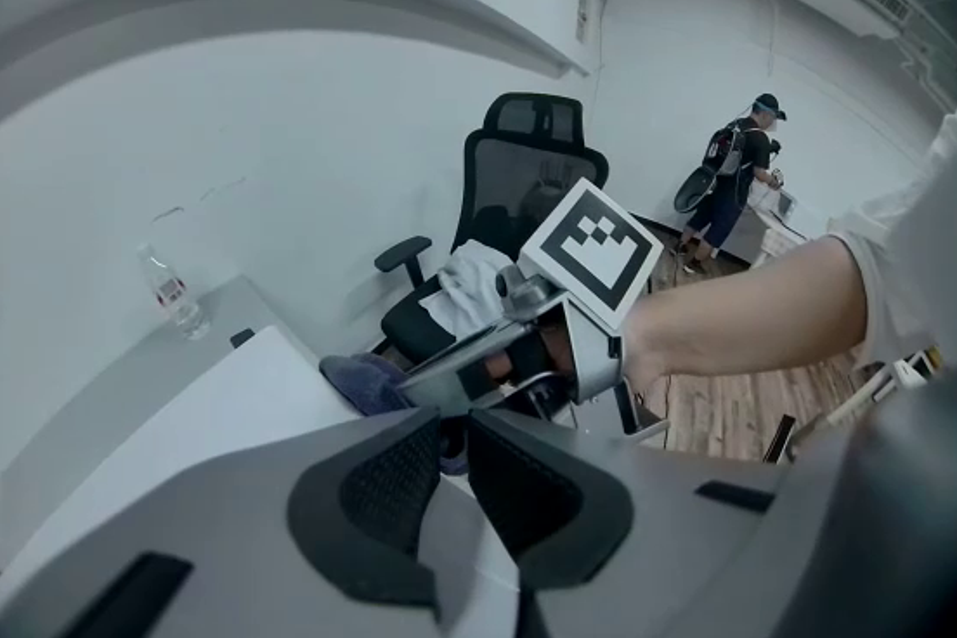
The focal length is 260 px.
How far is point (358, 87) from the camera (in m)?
0.65
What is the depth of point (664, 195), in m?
2.39
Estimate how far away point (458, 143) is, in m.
1.15
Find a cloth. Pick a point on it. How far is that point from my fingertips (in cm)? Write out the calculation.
Where the fingertips would meet: pixel (473, 409), depth ≈ 11.0 cm
Cloth: pixel (467, 305), depth ≈ 92.5 cm
Forward = object depth − fingertip depth = 92.5 − 11.0 = 81.5 cm
Right of the fingertips ≈ 3.3 cm
Down from the fingertips ≈ 0.7 cm
Total distance = √(forward² + right² + down²) = √(81.5² + 3.3² + 0.7²) = 81.6 cm
